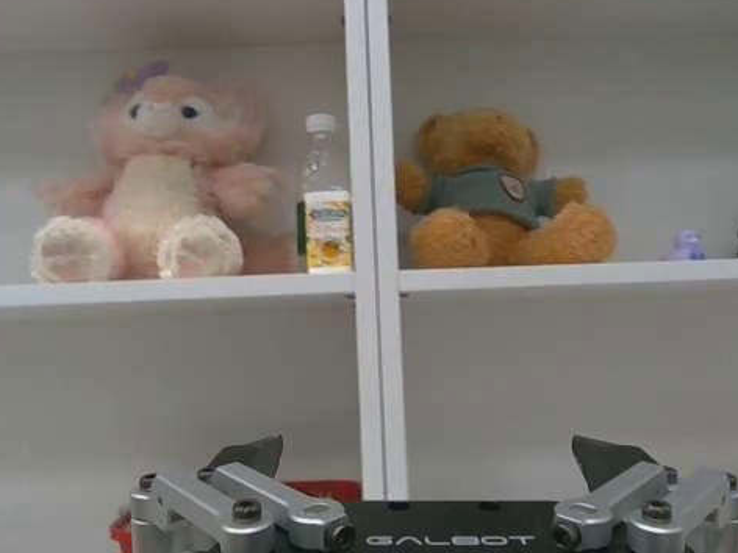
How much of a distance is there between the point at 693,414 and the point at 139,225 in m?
0.694

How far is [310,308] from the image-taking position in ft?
2.404

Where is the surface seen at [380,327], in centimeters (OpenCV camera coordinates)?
(1.1, 4.4, 53.2)

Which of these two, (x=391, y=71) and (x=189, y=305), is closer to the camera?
(x=189, y=305)

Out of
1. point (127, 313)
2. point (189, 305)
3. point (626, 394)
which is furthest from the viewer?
point (626, 394)

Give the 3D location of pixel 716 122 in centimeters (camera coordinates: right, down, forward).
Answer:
(45.8, -20.3, 79.1)

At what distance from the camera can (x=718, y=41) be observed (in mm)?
799

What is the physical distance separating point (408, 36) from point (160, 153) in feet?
1.143

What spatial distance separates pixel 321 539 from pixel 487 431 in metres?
0.674

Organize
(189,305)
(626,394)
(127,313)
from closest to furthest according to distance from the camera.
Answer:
(189,305) → (127,313) → (626,394)

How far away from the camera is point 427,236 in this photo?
0.555 m

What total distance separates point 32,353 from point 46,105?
12.34 inches

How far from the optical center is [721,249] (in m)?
0.777

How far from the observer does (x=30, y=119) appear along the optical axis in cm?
79.9

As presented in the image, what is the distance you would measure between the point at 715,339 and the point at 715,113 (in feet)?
0.980

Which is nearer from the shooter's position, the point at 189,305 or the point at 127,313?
the point at 189,305

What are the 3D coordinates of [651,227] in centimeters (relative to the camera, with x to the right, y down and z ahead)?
(36.7, -6.4, 78.2)

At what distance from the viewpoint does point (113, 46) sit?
792mm

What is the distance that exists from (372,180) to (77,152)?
0.449 metres

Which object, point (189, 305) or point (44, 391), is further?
point (44, 391)

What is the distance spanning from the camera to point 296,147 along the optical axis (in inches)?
30.95

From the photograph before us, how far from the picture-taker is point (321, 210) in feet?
1.885

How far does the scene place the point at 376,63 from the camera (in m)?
0.556
